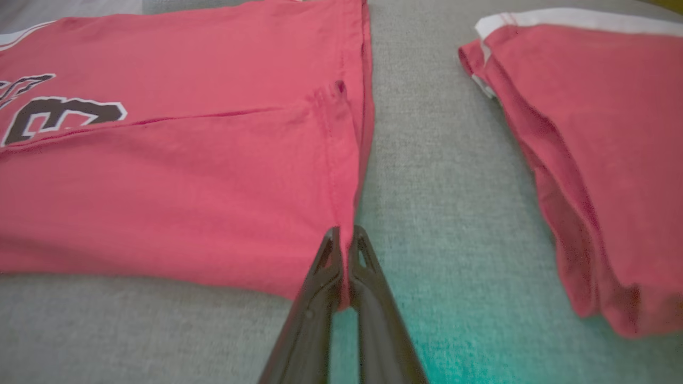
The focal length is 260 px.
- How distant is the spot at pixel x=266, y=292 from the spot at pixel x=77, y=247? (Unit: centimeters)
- 8.7 cm
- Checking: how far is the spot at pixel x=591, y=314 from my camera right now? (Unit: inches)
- 3.3 in
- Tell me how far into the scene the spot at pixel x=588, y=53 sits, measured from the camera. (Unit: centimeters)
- 10.6 cm
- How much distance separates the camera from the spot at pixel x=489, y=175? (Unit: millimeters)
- 118 mm
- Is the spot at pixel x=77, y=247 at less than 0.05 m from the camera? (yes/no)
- no
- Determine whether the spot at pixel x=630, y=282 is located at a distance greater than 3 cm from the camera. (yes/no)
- yes
